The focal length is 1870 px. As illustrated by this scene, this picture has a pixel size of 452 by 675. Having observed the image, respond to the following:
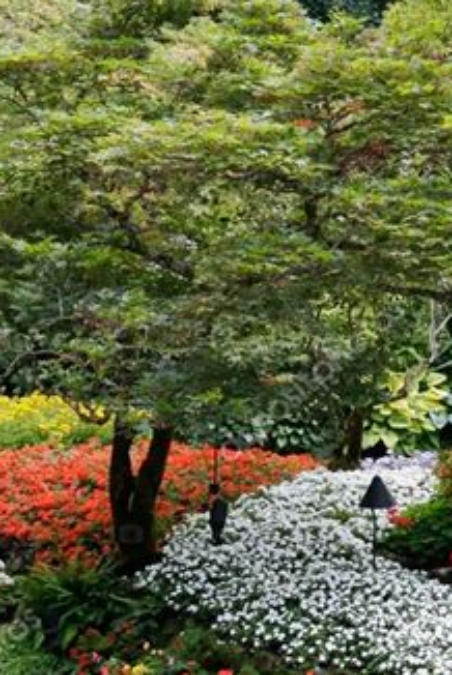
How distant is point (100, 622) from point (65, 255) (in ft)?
8.75

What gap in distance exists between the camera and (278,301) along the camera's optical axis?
37.9 feet

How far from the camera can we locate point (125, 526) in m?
13.6

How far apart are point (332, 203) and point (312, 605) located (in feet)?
9.05

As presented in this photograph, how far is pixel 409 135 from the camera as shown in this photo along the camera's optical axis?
11.6 meters

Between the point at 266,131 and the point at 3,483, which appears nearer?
the point at 266,131

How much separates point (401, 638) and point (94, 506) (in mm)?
3608

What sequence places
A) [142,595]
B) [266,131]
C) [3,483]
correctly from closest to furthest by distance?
[266,131] < [142,595] < [3,483]

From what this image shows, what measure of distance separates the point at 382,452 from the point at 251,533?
15.2 feet

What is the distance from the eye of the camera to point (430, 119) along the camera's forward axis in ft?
38.3

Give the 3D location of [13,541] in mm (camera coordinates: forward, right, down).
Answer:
(14451, -1652, 1585)

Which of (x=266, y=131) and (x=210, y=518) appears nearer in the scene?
(x=266, y=131)

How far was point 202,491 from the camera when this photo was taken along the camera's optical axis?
589 inches

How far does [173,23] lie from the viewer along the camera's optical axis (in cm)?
1302

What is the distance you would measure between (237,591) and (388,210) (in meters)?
2.94

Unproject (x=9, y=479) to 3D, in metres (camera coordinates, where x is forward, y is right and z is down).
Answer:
(15.57, -1.81, 1.19)

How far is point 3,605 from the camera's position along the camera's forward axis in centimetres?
1365

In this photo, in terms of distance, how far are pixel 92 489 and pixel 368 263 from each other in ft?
14.2

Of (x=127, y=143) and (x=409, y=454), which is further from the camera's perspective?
(x=409, y=454)

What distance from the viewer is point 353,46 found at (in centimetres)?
1200

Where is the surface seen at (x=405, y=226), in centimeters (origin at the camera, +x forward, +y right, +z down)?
(1138, 109, -67)

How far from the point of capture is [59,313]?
1203cm

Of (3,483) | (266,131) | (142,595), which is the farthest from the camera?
(3,483)
